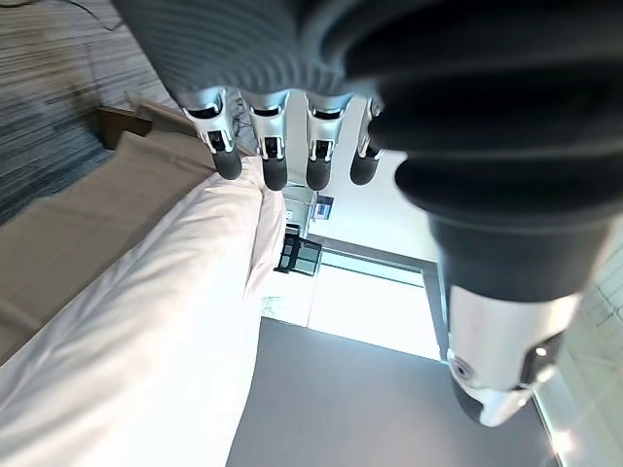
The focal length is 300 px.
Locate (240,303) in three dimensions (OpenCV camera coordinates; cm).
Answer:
(-17.5, 11.9, 69.2)

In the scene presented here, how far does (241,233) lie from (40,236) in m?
0.305

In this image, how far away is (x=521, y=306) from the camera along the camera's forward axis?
72 mm

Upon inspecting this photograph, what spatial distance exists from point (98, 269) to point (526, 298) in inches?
19.71

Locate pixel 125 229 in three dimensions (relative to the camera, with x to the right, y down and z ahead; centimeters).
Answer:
(-31.9, -3.6, 50.4)

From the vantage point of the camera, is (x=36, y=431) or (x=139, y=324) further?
(x=139, y=324)

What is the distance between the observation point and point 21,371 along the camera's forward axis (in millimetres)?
283

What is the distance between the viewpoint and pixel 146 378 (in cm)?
35.8

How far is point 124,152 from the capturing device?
2.233ft

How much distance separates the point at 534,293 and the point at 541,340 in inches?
0.60

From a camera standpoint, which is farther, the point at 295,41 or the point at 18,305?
the point at 18,305

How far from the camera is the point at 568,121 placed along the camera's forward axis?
5.0 cm

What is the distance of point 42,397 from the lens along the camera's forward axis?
276mm

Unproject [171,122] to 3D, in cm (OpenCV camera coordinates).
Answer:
(-40.1, -35.6, 83.8)

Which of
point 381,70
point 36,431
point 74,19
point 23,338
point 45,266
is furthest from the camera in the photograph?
point 74,19

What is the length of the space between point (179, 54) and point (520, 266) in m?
0.093

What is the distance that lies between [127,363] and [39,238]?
0.265 meters

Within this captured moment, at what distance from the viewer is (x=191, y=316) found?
0.445 m

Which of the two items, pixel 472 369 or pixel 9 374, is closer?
pixel 472 369

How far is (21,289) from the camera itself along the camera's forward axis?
37.2cm

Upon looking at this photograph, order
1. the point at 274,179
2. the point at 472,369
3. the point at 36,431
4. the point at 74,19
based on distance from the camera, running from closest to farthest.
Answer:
the point at 472,369
the point at 274,179
the point at 36,431
the point at 74,19

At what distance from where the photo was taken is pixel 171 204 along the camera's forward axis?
58.0 centimetres

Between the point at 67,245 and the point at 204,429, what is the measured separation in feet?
1.437
